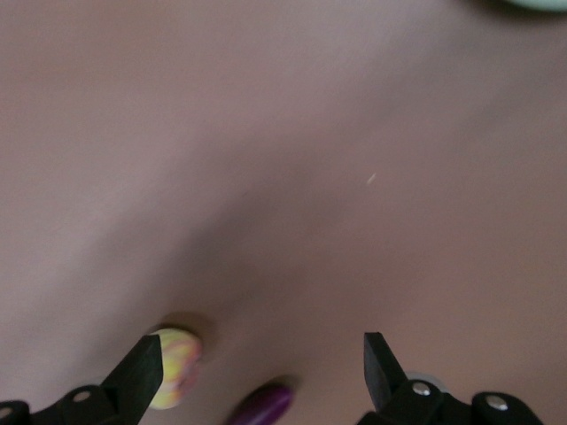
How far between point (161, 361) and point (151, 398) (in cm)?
1.6

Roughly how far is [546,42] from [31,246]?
522 mm

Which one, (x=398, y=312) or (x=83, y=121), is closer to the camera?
(x=83, y=121)

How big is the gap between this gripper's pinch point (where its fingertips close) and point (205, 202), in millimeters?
200

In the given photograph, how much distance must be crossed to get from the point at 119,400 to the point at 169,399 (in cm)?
26.8

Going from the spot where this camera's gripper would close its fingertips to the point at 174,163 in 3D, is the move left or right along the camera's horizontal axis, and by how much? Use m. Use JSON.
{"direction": "left", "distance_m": 0.094}

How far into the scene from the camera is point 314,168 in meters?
0.322

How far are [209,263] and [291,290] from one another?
92mm

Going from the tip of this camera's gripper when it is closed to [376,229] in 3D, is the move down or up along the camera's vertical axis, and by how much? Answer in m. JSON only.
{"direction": "up", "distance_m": 0.044}

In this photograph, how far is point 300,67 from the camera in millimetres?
293

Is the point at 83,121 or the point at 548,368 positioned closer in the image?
the point at 83,121

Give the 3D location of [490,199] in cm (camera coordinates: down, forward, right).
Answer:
(-1.4, 32.5, 19.5)

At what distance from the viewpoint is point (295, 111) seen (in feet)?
1.001

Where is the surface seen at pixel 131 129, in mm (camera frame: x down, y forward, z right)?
(-78, 317, -143)

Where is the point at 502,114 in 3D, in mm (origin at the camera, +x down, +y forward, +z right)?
(-87, 299, 191)

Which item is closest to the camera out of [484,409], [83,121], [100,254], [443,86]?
[484,409]

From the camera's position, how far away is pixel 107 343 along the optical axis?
0.400 meters

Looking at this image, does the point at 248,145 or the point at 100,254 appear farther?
the point at 100,254

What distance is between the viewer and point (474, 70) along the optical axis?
11.33 inches

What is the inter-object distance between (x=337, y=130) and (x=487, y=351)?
302mm

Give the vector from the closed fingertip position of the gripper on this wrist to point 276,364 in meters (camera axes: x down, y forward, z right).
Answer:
(0.117, 0.236, 0.000)

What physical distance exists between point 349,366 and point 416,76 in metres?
0.315

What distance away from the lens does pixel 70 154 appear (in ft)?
1.072

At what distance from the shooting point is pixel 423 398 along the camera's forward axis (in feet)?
0.323

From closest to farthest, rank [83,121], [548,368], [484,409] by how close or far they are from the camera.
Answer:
[484,409], [83,121], [548,368]

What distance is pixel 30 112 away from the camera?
31.5cm

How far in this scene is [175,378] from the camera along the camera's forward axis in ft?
1.109
